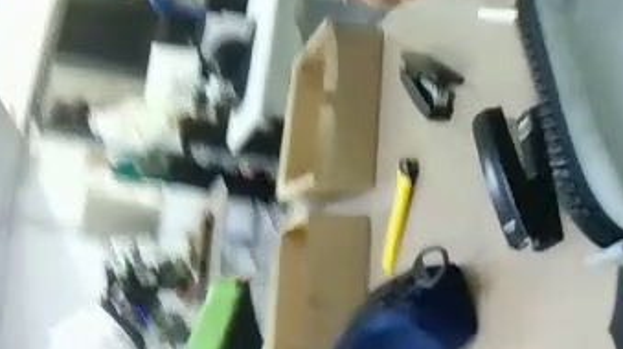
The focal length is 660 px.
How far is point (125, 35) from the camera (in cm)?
603.1
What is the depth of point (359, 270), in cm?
84.6
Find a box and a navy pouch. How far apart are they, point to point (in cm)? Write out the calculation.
Box: pixel (333, 103), depth ≈ 88.9 cm
Navy pouch: pixel (416, 320), depth ≈ 55.9 cm
Gap across the image ≈ 21.8 cm
Depth gap = 88.9 - 55.9 = 33.0 cm
Distance = sqrt(gap across the image^2 + depth gap^2) = sqrt(21.8^2 + 33.0^2) = 39.6 cm
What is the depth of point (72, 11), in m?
5.822
